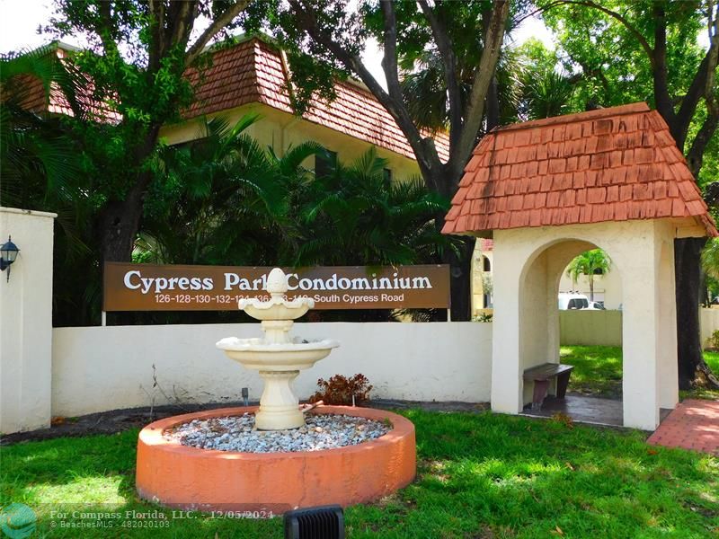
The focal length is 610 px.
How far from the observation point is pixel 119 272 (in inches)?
371

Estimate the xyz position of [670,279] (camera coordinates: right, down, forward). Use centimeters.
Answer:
(500, 17, 985)

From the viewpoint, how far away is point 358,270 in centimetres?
1049

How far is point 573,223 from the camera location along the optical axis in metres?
8.23

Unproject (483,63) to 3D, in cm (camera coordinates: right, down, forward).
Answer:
(224, -371, 1104)

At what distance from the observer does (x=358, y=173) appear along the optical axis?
11.7 m

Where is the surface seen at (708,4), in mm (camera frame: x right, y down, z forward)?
(5869, -4464, 10305)

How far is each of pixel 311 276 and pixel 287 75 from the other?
6.14m

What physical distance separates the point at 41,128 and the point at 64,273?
2.33 m

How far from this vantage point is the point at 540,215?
852 centimetres

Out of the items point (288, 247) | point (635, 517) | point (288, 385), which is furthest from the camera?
point (288, 247)

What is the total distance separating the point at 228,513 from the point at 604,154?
263 inches

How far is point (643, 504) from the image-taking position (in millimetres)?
5352

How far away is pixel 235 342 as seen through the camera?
20.2 ft

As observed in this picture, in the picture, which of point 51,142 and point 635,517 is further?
point 51,142

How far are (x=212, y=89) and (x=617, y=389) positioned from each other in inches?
423

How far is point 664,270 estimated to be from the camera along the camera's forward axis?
9773 millimetres

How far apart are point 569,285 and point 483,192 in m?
45.9

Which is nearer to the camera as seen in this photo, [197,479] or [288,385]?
[197,479]

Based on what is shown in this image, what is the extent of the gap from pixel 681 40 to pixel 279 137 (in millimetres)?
8996

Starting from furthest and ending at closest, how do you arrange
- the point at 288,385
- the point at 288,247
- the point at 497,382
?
the point at 288,247 → the point at 497,382 → the point at 288,385

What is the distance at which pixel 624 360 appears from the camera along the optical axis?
27.4 ft
